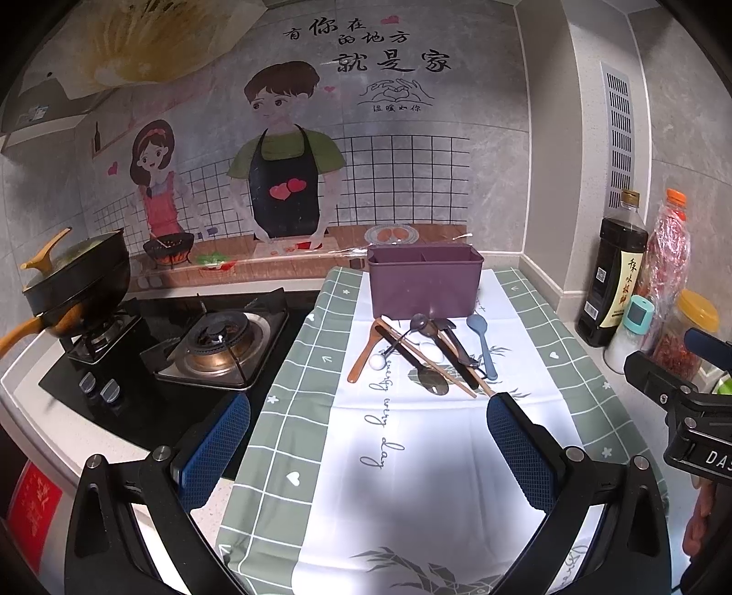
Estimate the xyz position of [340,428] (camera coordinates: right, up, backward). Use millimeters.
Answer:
(-31, -134, -295)

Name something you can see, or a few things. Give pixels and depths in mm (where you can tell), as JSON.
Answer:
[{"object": "blue spoon", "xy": [481, 338], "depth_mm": 419}, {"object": "black pan", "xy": [78, 279]}, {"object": "wooden spoon", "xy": [363, 353], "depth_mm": 411}, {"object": "purple divided utensil box", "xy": [424, 285], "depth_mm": 446}, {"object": "gas stove", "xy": [214, 343], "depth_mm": 397}]

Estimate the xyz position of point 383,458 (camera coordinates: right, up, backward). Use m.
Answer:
(0.017, -0.154, -0.263)

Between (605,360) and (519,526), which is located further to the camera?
(605,360)

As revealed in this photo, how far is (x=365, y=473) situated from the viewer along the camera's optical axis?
0.25 meters

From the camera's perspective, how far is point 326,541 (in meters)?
0.18

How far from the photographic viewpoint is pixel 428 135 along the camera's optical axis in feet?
1.58

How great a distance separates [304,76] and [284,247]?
0.40 m

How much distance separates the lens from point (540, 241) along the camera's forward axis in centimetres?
49.8

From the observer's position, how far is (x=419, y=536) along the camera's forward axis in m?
0.18

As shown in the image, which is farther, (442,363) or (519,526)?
(442,363)

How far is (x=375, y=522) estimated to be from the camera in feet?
0.66

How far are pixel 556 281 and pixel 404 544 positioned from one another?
497mm

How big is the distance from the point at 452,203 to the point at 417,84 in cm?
27.1

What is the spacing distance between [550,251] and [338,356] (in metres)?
0.45

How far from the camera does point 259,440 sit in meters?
0.26

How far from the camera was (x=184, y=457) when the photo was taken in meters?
0.06

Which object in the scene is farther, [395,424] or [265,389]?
[265,389]
